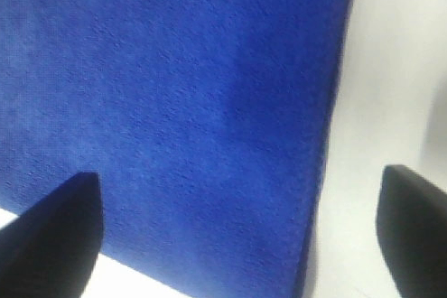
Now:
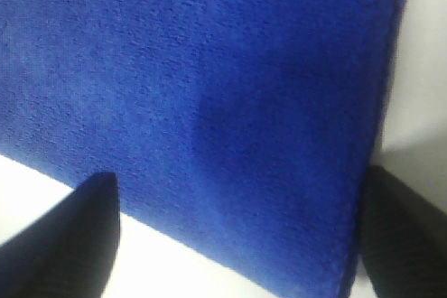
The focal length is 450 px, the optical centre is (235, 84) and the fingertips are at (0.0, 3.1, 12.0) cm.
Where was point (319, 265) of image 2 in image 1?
[271, 290]
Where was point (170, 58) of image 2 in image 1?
[161, 130]
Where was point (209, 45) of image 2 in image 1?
[194, 122]
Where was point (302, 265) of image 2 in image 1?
[259, 292]
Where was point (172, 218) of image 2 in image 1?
[151, 259]
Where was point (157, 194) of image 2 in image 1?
[140, 240]
